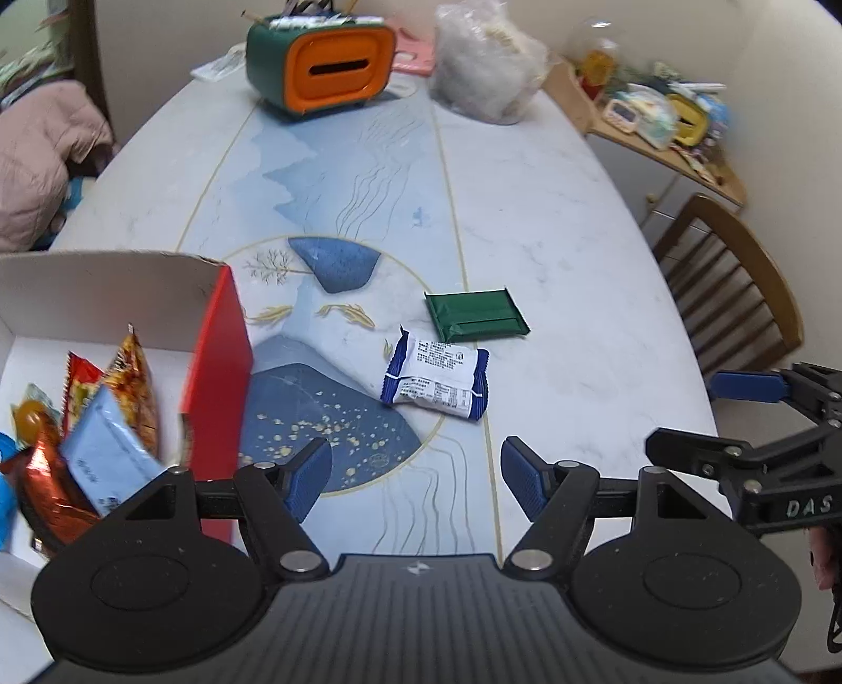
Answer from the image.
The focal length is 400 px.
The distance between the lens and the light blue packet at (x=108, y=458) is 16 cm.
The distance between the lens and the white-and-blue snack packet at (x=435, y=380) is 30 cm.
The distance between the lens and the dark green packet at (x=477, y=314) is 35 cm.
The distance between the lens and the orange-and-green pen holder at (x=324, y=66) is 43 cm.
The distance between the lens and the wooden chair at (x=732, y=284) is 74 cm.
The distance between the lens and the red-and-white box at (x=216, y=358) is 20 cm.
